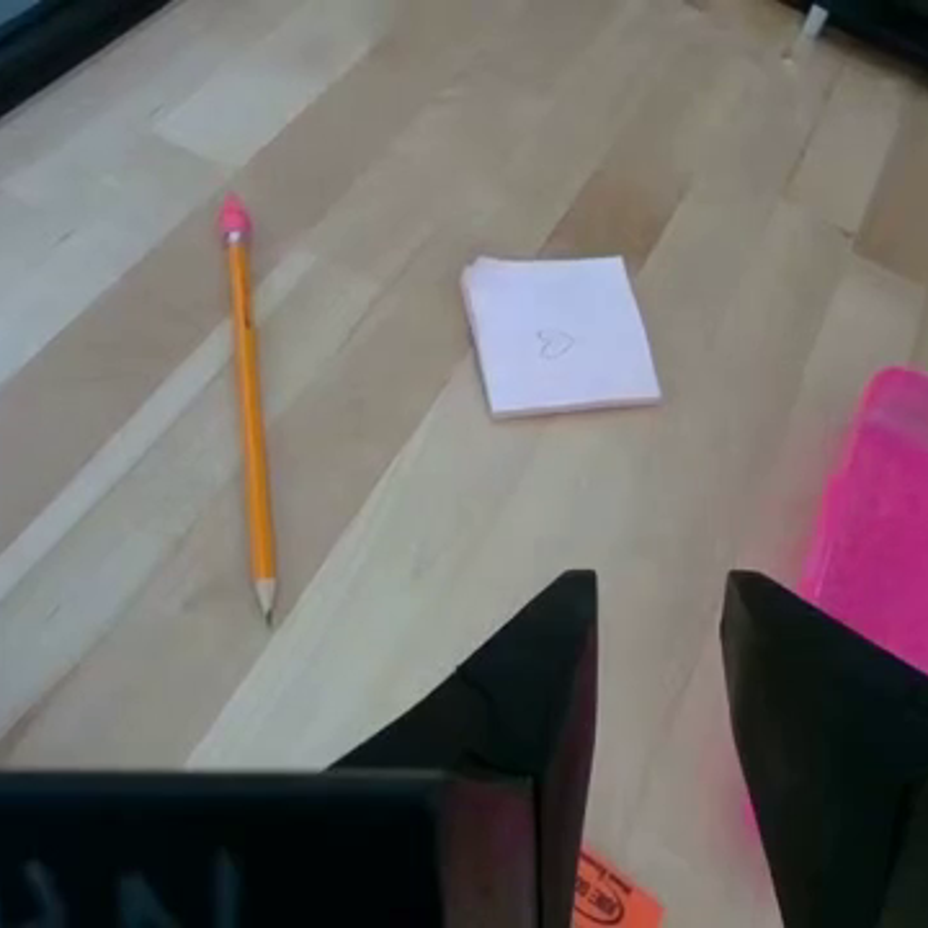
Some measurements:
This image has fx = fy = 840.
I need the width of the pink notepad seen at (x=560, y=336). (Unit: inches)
Somewhere near 3.0 in.

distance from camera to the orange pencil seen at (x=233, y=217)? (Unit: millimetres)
Close to 370 mm.

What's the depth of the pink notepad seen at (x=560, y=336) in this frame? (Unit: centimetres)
It's roughly 37.0 cm from the lens.

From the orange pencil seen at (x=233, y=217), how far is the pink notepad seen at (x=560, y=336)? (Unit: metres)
Best guess: 0.155 m.

